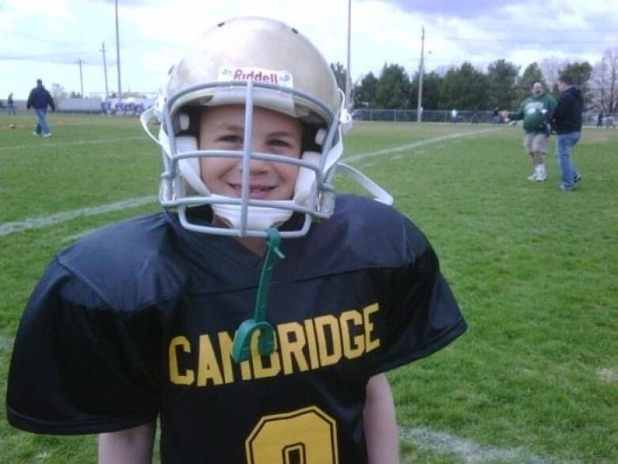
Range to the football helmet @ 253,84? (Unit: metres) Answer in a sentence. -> Measured from the camera, the football helmet @ 253,84 is 1.319 m away.
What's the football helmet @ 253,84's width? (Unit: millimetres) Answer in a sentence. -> Measured across, the football helmet @ 253,84 comes to 263 mm.
